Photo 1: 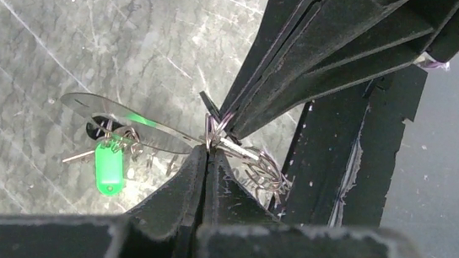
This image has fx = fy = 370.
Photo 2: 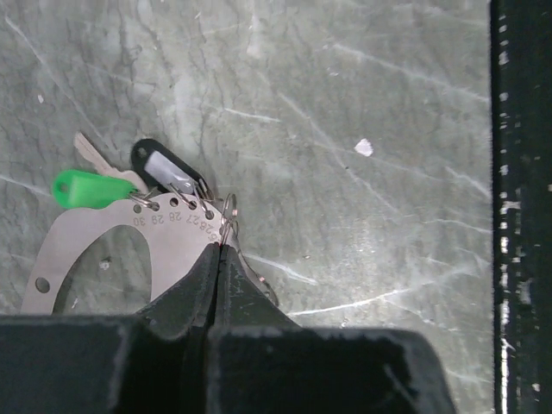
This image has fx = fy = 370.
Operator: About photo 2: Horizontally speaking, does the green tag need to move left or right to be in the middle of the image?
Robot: right
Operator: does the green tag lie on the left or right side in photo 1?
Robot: left
